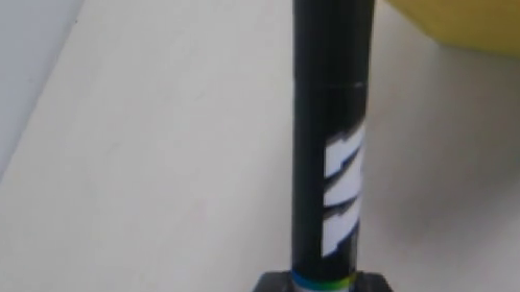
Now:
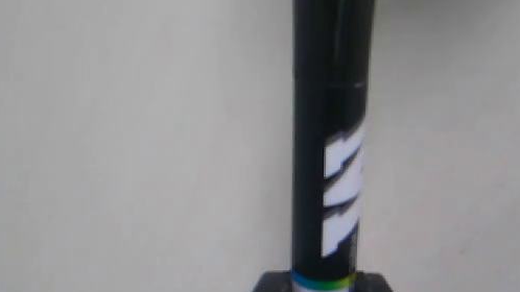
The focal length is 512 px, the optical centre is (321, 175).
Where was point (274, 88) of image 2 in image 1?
hidden
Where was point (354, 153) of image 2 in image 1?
moved
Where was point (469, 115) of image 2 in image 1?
out of view
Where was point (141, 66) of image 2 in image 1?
[170, 243]
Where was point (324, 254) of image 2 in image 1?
moved
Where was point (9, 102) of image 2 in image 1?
[27, 252]
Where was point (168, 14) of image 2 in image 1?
[204, 204]
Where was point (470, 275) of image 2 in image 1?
out of view
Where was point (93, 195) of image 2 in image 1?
out of view
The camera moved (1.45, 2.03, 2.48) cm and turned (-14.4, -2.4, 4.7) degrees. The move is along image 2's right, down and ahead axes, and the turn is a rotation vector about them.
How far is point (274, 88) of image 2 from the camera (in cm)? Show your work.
Match in image 1: hidden, so can't triangulate
Estimated depth ≈ 15.9 cm
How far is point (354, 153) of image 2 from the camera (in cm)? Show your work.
Match in image 1: it moved, so can't triangulate
Estimated depth ≈ 9.3 cm
